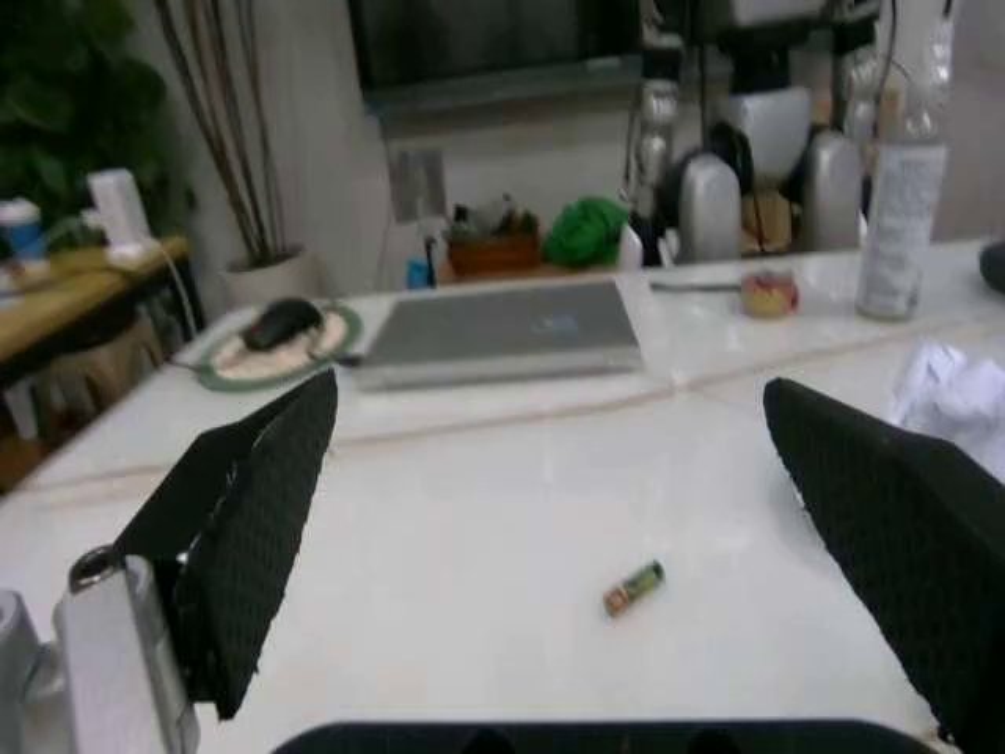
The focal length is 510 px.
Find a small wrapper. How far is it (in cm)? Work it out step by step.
Pixel: (635, 586)
Edge pixels: (604, 610), (661, 565)
Size in pixels = sqrt((661 - 604)^2 + (610 - 565)^2) = 73 px
Actual size ≈ 4.6 cm
Depth = focal length * actual size / size in pixels = 510 * 4.6 / 73 = 32.1 cm
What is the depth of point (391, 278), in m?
2.45
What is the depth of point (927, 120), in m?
0.48
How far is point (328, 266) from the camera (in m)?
2.48
